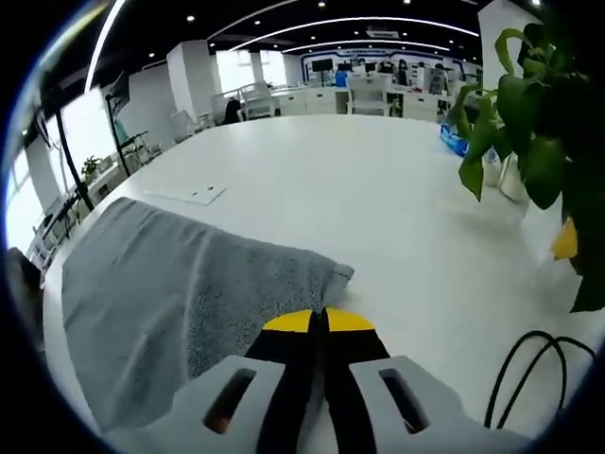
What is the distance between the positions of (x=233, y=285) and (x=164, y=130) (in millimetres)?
5223

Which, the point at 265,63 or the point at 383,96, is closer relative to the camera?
the point at 383,96

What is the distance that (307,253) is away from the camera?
175 millimetres

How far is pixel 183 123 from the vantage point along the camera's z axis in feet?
8.399

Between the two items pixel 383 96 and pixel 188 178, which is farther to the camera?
pixel 383 96

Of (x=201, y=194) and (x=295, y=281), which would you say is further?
(x=201, y=194)

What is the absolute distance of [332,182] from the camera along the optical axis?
11.36 inches

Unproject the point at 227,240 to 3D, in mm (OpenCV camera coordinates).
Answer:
(-93, 21, 205)

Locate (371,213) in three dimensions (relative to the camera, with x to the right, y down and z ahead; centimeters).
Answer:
(6.8, -0.9, 22.6)

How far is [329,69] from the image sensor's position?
4.257 meters

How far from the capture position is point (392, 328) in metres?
0.124

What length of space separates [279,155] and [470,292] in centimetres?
39.6

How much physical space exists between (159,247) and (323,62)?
5.891 metres

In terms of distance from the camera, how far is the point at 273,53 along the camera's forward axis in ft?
16.271

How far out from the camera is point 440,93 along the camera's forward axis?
1.960m

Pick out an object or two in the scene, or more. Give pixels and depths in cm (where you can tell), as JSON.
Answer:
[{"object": "towel", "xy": [170, 284], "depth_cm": 16.8}, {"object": "green plant", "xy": [529, 123]}, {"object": "flat white card", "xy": [190, 194], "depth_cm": 32.4}]

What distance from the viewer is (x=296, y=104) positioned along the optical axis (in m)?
2.272

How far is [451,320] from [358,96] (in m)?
2.458
